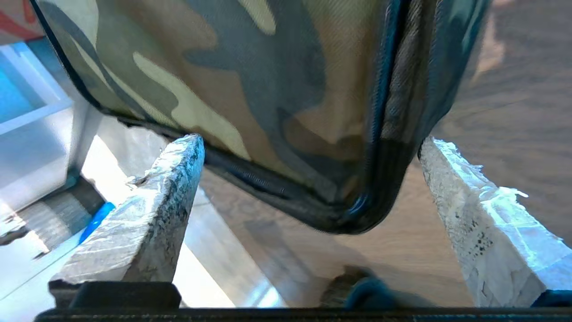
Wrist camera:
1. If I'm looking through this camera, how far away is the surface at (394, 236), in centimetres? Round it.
40 cm.
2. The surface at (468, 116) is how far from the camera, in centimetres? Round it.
26 cm.
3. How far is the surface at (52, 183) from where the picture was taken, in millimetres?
1357 mm.
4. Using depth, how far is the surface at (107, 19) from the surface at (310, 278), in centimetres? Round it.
60 cm.
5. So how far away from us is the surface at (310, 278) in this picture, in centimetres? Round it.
65 cm.
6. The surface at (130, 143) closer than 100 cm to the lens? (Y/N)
Y.
